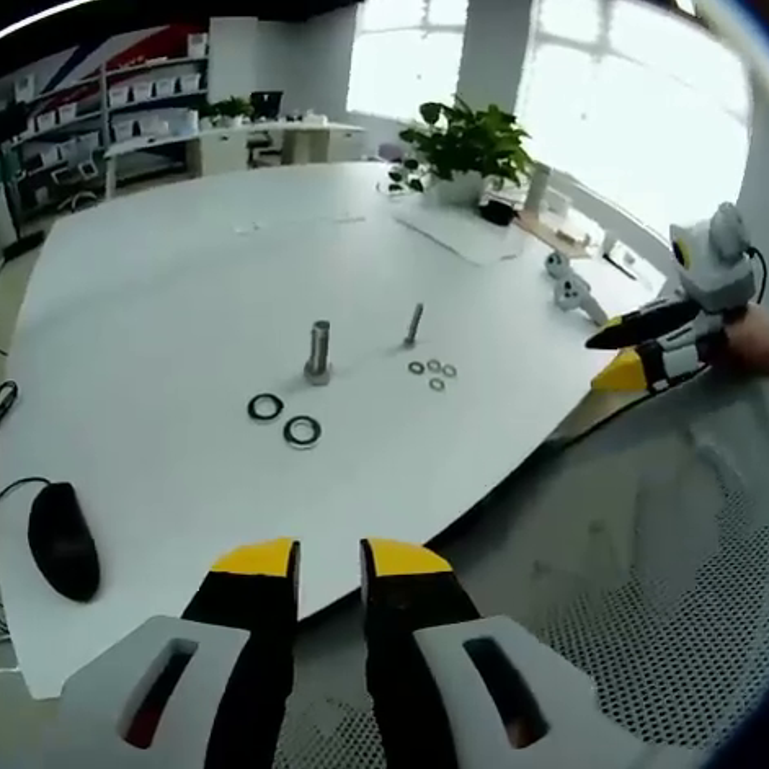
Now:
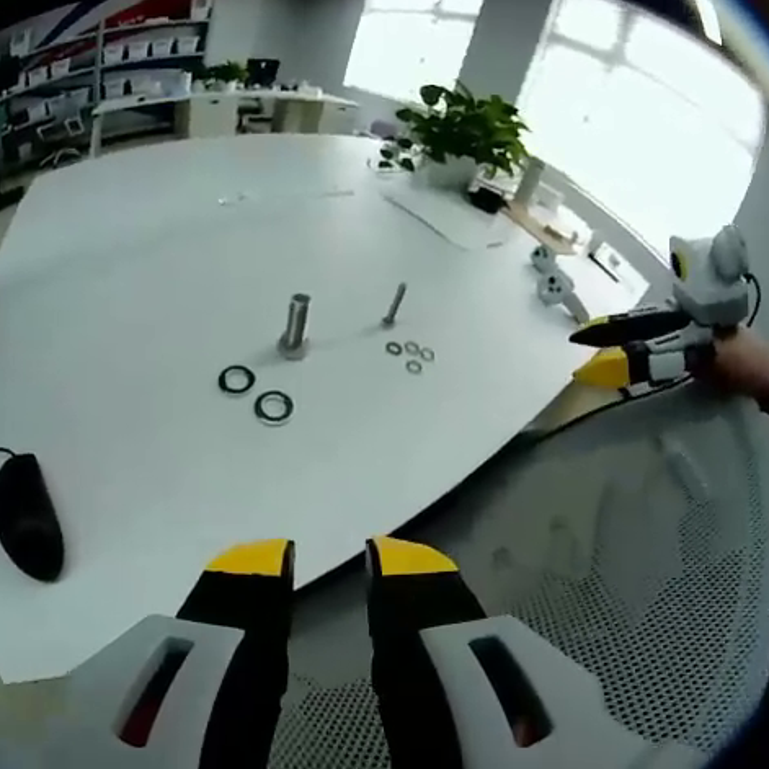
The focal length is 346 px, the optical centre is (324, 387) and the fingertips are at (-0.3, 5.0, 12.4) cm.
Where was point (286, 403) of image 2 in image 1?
[314, 427]
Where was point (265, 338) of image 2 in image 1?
[290, 366]
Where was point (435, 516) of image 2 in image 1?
[466, 529]
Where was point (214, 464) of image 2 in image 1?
[245, 488]
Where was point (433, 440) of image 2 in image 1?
[458, 454]
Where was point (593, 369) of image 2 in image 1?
[610, 375]
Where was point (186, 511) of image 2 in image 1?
[218, 533]
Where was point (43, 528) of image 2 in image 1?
[79, 551]
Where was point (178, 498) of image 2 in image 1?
[210, 521]
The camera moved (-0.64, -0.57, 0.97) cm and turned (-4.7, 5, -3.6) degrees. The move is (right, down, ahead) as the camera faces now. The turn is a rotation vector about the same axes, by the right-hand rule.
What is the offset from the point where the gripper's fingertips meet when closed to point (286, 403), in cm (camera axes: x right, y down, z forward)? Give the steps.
Same point in image 1: (314, 427)
Lens distortion: small
Without the rotation = (314, 427) rotated by (4.7, -5, 3.6) degrees = (282, 397)
Parallax in y = 397 - 403 = -6 px, too small to triangulate
Estimated depth ≈ 31.6 cm
Right of the camera = (x - centre x) · depth / focal length = (286 - 324) · 31.6 / 346 = -3.5 cm
Down from the camera = (y - centre y) · depth / focal length = (403 - 387) · 31.6 / 346 = 1.5 cm
Offset = (right, down, depth) - fingertips = (-3.5, 1.5, 31.6) - (-0.3, 5.0, 12.4) = (-3.2, -3.5, 19.2) cm
Between the fingers? no
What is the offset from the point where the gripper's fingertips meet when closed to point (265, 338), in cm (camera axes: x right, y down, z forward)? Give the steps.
Same point in image 1: (290, 366)
Lens distortion: small
Without the rotation = (290, 366) rotated by (4.7, -5, 3.6) degrees = (261, 334)
Parallax in x = 261 - 265 = -4 px, too small to triangulate
Estimated depth ≈ 36.1 cm
Right of the camera ≈ -6.3 cm
Down from the camera ≈ -5.2 cm
Offset = (right, down, depth) - fingertips = (-6.3, -5.2, 36.1) - (-0.3, 5.0, 12.4) = (-6.0, -10.2, 23.7) cm
Between the fingers? no
